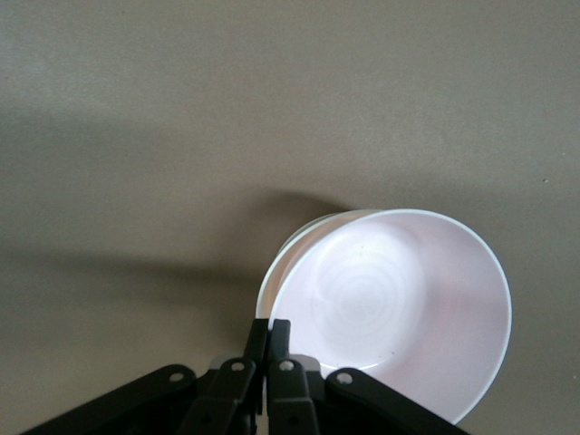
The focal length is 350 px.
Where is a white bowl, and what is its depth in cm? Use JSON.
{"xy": [397, 296], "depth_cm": 20.2}
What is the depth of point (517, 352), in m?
0.271
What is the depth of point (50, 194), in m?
0.199
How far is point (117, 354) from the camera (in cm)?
22.5
